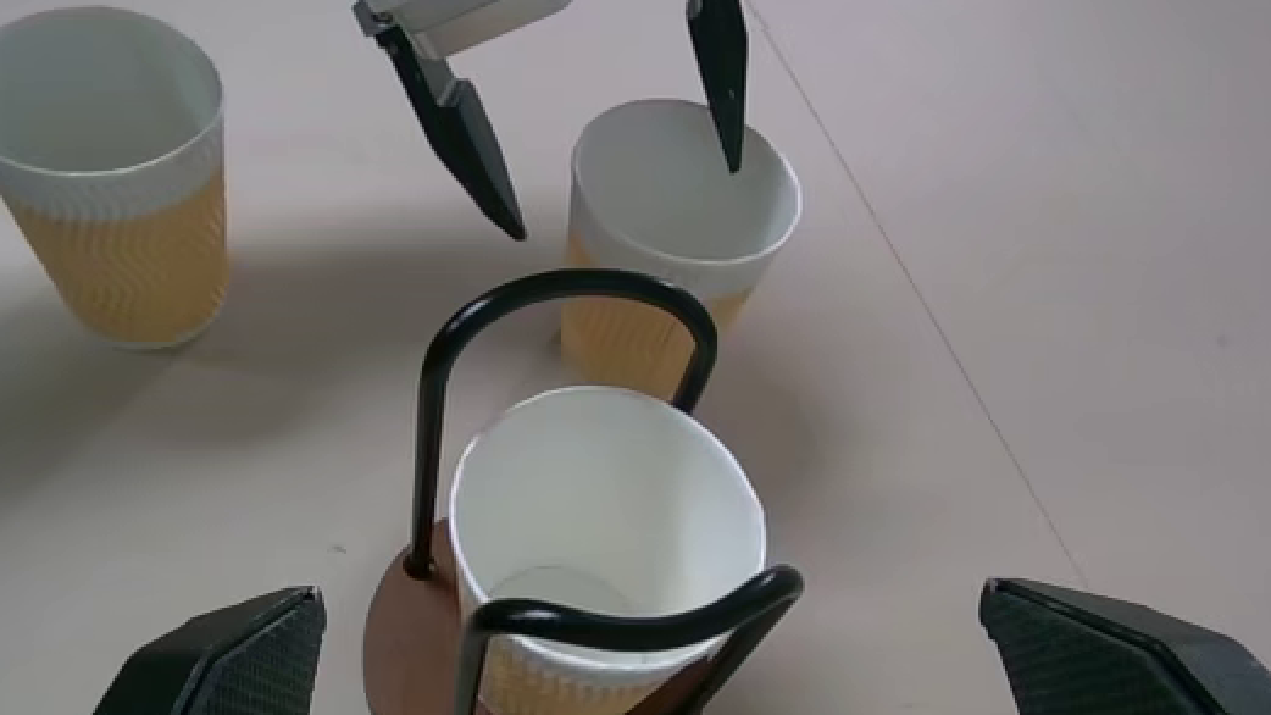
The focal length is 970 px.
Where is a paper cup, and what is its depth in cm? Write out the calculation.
Position in the image: (86, 108)
Endpoints: (20, 229), (221, 104)
Size in the image = sqrt((221 - 20)**2 + (229 - 104)**2) = 237 px
Real size ~ 6.8 cm
Distance from the camera = focal length * real size / size in the image = 970 * 6.8 / 237 = 27.8 cm
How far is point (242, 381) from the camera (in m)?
0.33
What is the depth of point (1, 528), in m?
0.29
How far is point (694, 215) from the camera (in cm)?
33.3
